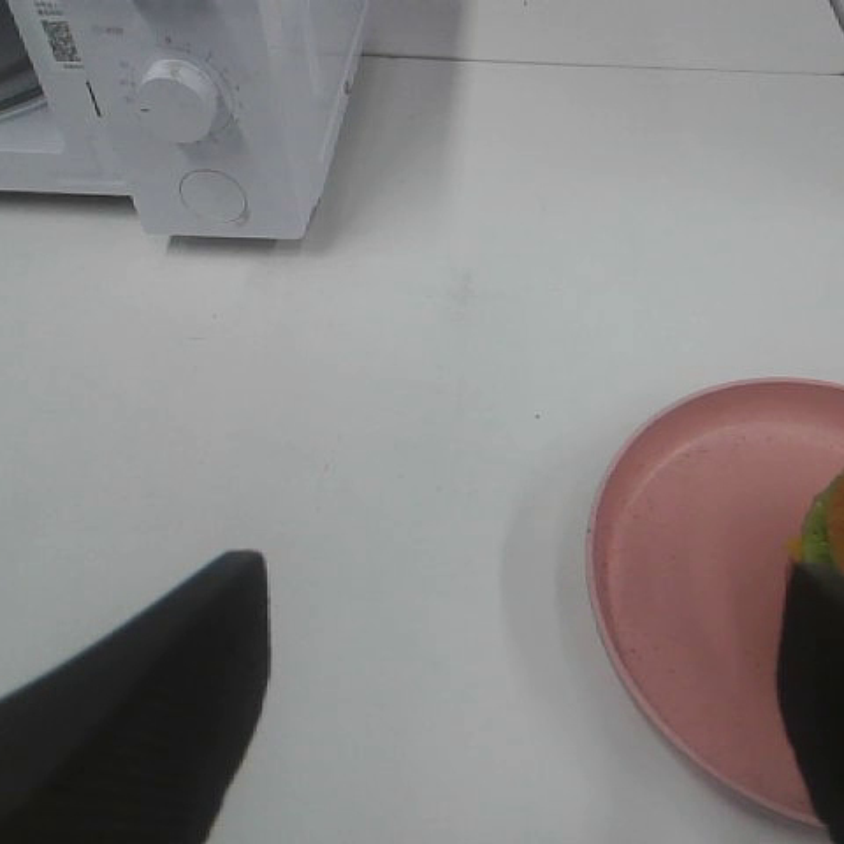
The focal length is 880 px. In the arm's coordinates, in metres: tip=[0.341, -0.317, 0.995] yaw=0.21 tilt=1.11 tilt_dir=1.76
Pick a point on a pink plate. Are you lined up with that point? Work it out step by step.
Pink plate: at (711, 563)
Spot straight below the gripper: below the image
Offset right in the image ≈ 0.095 m
Offset up in the image ≈ 0.152 m
Image right, in the arm's axes = (cos(yaw), sin(yaw)) = (cos(0.21), sin(0.21)) = (0.978, 0.208)
Image up, in the arm's axes = (-sin(yaw), cos(yaw)) = (-0.208, 0.978)
Move = offset right * image right + offset up * image up = 0.095 * (0.978, 0.208) + 0.152 * (-0.208, 0.978) = (0.061, 0.168) m
Goal = tip + move = (0.341, -0.317) + (0.061, 0.168) = (0.402, -0.149) m
Length of the move = sqrt(0.061^2 + 0.168^2) = 0.179 m
Lined up (within 0.02 m)? 0.179 >= 0.02, so no
